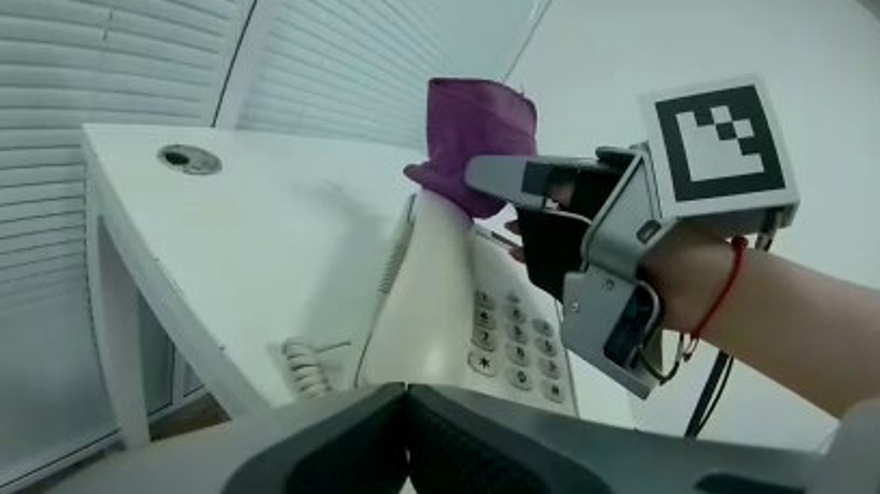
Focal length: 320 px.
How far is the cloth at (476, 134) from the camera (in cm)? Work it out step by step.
Real size ≈ 10.0 cm
Opposite edges: (458, 209), (490, 81)
Apparent size = √((490 − 458)² + (209 − 81)²) = 132 px
Depth = focal length × real size / apparent size = 320 × 10.0 / 132 = 24.2 cm
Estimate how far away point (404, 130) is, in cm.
88.2
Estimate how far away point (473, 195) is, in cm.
24.2
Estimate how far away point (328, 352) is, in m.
0.177
